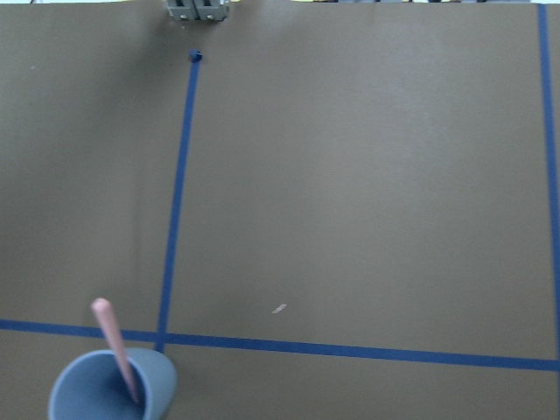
[request] Say the depth of the spot at pixel 478,210. Give it in centimetres. Answer in a sentence.
[reply] The distance between the camera and the spot at pixel 478,210 comes out to 42.2 cm.
[request] Is it the spot at pixel 458,324 or the spot at pixel 328,71 that's farther from the camera? Answer in a sentence.
[reply] Of the spot at pixel 458,324 and the spot at pixel 328,71, the camera is farther from the spot at pixel 328,71.
[request] Can you estimate how far the spot at pixel 328,71 is from the spot at pixel 458,324? Give it in centimetres. Answer in a sentence.
[reply] The straight-line distance between the spot at pixel 458,324 and the spot at pixel 328,71 is 30.8 cm.
